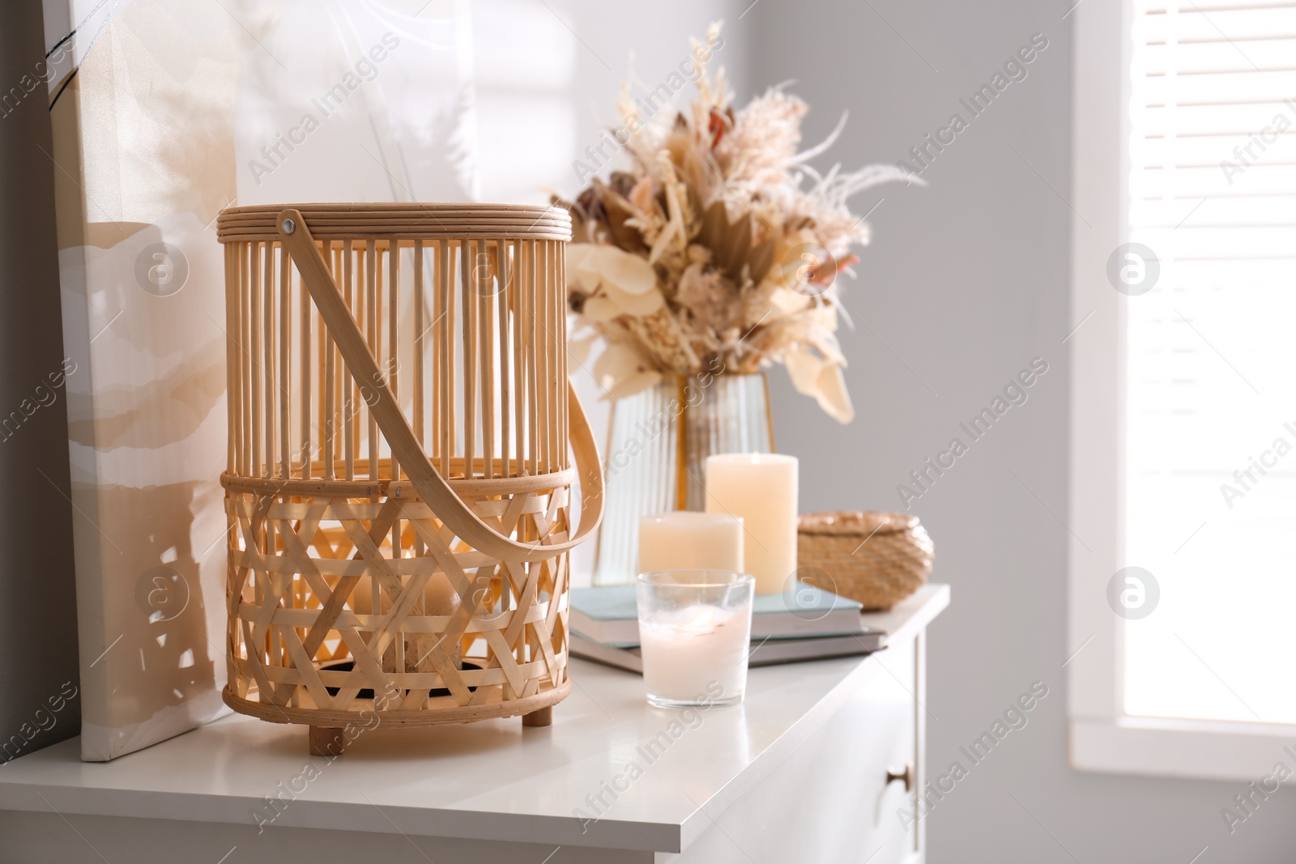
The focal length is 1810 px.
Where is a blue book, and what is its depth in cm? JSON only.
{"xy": [766, 615], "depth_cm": 122.4}
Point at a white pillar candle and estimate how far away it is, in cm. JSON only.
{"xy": [758, 511], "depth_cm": 134.0}
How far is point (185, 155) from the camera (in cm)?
104.1
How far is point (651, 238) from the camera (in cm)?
145.4
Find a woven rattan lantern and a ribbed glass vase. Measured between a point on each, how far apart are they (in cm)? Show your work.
Woven rattan lantern: at (401, 464), depth ~ 95.7 cm
Ribbed glass vase: at (671, 455), depth ~ 149.7 cm
Difference across the image ~ 15.1 cm
Depth difference = 149.7 - 95.7 = 54.0 cm
Straight-line distance = sqrt(difference across the image**2 + depth difference**2) = sqrt(15.1**2 + 54.0**2) = 56.1 cm
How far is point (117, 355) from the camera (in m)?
0.99
